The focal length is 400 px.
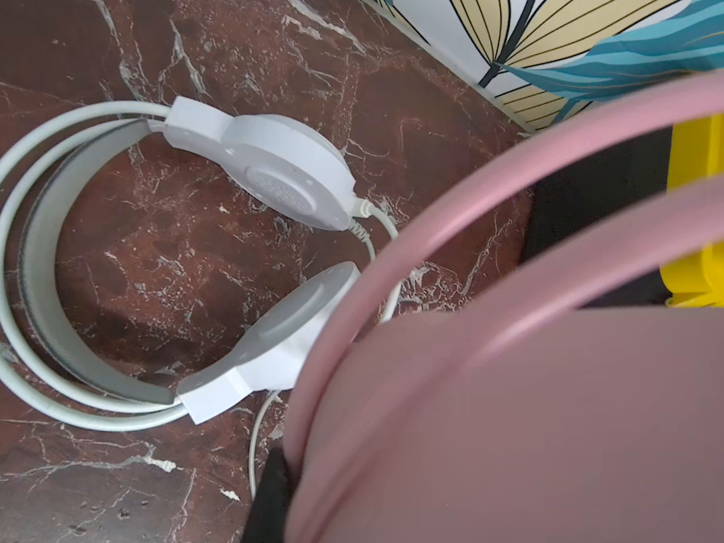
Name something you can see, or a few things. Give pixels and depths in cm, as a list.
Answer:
- white headset [271, 172]: 23.1 cm

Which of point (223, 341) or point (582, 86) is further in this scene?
point (582, 86)

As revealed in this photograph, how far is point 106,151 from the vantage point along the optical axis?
214 millimetres

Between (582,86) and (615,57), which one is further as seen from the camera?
(582,86)

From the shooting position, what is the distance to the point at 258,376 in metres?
0.22

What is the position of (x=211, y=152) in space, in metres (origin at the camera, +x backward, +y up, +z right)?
(-0.246, 0.073, -0.100)

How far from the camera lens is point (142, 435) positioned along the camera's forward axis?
0.25m

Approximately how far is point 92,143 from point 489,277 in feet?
1.21

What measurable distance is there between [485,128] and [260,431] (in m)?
0.36

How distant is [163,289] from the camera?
0.849ft

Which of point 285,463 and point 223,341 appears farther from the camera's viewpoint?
point 223,341

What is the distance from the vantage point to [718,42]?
0.38m

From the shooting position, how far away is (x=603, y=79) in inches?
17.27

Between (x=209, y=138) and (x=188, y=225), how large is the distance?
2.79 inches

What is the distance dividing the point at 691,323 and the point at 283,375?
17.5 cm

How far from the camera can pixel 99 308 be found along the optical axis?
236 mm

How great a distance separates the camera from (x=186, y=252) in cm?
26.8

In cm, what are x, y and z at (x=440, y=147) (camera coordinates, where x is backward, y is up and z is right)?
(-41.0, 11.7, 7.6)
